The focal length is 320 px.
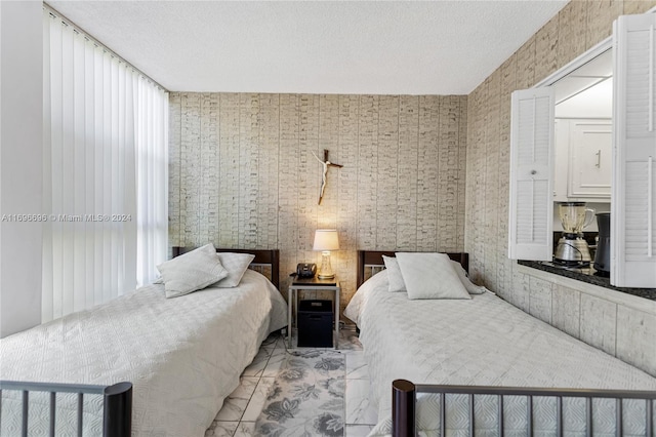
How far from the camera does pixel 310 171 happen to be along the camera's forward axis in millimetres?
3598

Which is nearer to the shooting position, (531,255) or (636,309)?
(636,309)

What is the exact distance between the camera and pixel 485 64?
285 centimetres

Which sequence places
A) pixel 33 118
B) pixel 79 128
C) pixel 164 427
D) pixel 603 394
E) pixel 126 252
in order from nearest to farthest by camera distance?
pixel 603 394 < pixel 164 427 < pixel 33 118 < pixel 79 128 < pixel 126 252

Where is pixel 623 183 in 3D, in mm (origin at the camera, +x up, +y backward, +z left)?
(151, -1372, -1267)

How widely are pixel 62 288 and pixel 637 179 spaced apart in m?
3.36

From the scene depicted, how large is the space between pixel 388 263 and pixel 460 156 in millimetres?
1498

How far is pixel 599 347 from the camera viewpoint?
1.80 m

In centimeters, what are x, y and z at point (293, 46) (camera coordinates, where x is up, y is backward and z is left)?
(138, -257, 28)

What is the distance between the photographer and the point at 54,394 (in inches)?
43.9

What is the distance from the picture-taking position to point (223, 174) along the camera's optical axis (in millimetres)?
3609

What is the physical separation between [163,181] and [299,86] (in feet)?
5.99

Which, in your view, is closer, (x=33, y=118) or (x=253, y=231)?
(x=33, y=118)

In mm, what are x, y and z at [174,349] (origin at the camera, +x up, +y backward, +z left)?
(-666, -1632, 781)

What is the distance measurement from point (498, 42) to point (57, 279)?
12.1 feet

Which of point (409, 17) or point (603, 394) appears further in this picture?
point (409, 17)

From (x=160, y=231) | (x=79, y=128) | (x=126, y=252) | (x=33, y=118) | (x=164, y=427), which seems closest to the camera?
(x=164, y=427)

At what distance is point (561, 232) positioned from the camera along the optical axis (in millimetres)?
2742

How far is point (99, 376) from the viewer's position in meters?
1.32

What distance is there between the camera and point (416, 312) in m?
2.30

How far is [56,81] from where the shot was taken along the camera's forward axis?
2180 mm

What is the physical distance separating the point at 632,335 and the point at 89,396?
2.45 metres

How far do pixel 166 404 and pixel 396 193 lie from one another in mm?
2856
